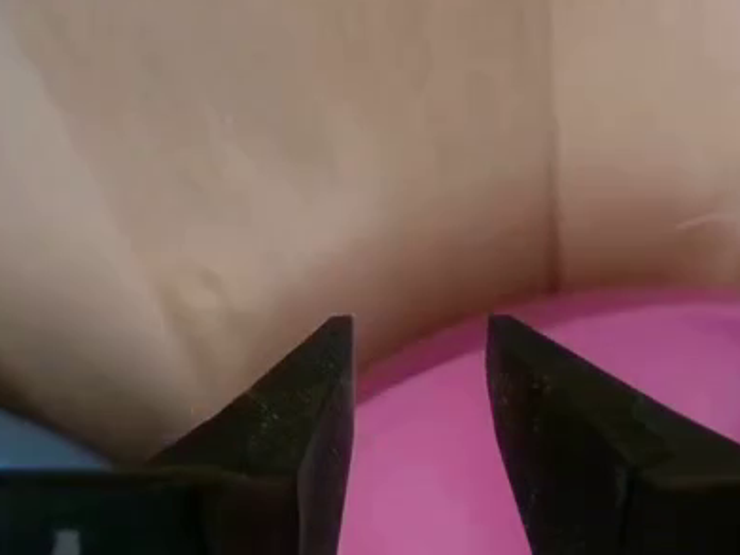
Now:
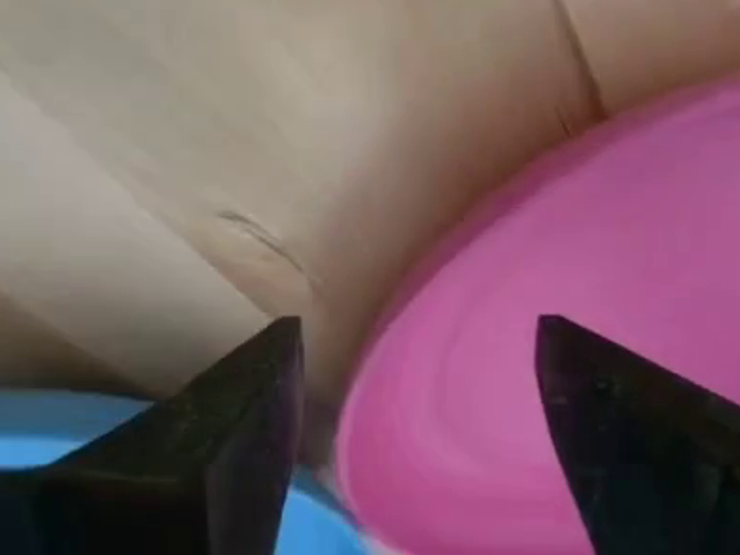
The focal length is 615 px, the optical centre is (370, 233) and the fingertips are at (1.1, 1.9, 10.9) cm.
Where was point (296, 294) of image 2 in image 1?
[231, 366]
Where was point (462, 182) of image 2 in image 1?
[416, 312]
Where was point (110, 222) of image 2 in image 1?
[89, 251]
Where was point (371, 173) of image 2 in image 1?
[346, 274]
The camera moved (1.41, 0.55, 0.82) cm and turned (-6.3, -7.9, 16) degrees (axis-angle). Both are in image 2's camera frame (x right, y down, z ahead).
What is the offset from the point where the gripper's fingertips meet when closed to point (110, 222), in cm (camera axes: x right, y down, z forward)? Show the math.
Match in image 1: (89, 251)
Lens distortion: small
Without the rotation = (89, 251) rotated by (6.3, 7.9, -16) degrees = (191, 246)
Shift in x = 191 − 110 = 81 px
Pixels from centre = 191 − 370 = -179 px
Depth = (focal length × move right − pixels from centre × move ahead) ÷ shift = (615 × 1.41 − (-179) × 0.82) ÷ 81 = (867.15 − (-146.78)) ÷ 81 = 1013.93 ÷ 81 = 12.5 cm
Right of the camera = (x − centre x) × depth ÷ focal length = (110 − 370) × 12.5 ÷ 615 = -5.3 cm
Down from the camera = (y − centre y) × depth ÷ focal length = (222 − 233) × 12.5 ÷ 615 = -0.2 cm
Offset = (right, down, depth) − fingertips = (-5.3, -0.2, 12.5) − (1.1, 1.9, 10.9) = (-6.4, -2.1, 1.6) cm
Between the fingers? no
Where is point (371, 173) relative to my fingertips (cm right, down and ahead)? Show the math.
Match in image 1: (346, 274)
Lens distortion: small
Without the rotation = (346, 274) rotated by (6.3, 7.9, -16) degrees = (433, 200)
Shift in x = 433 − 371 = 62 px
Pixels from centre = 433 − 370 = 63 px
Depth = (focal length × move right − pixels from centre × move ahead) ÷ shift = (615 × 1.41 − 63 × 0.82) ÷ 62 = (867.15 − 51.66) ÷ 62 = 815.49 ÷ 62 = 13.2 cm
Right of the camera = (x − centre x) × depth ÷ focal length = (371 − 370) × 13.2 ÷ 615 = 0.0 cm
Down from the camera = (y − centre y) × depth ÷ focal length = (173 − 233) × 13.2 ÷ 615 = -1.3 cm
Offset = (right, down, depth) − fingertips = (0.0, -1.3, 13.2) − (1.1, 1.9, 10.9) = (-1.1, -3.2, 2.3) cm
Between the fingers? no
